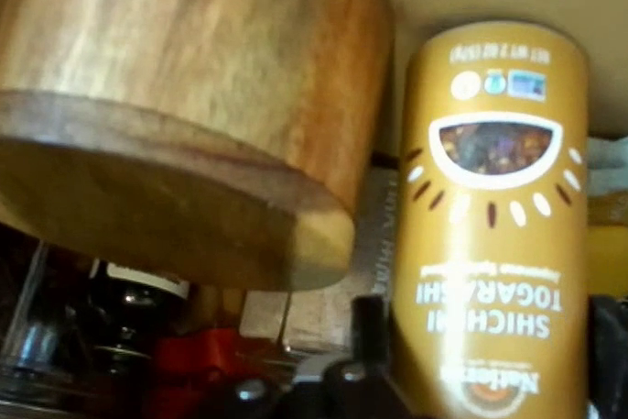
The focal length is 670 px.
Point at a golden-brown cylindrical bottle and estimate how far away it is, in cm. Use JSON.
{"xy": [492, 240], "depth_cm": 14.7}
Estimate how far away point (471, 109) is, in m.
0.155
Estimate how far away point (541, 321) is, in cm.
14.5
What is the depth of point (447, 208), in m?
0.152
